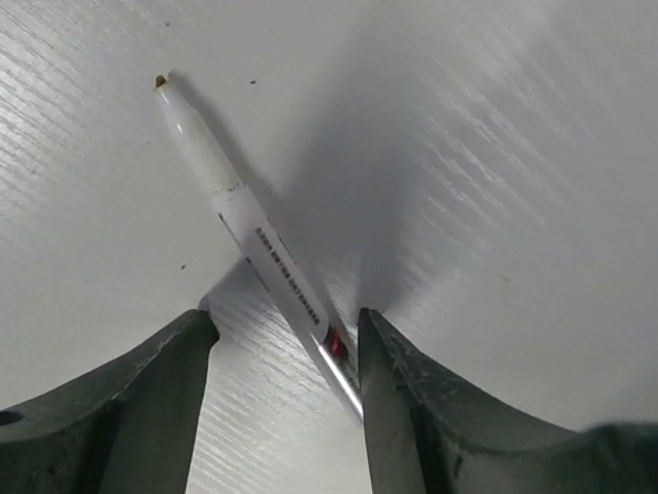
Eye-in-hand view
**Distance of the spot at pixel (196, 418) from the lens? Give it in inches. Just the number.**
5.3

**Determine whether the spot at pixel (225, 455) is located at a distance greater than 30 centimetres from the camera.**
no

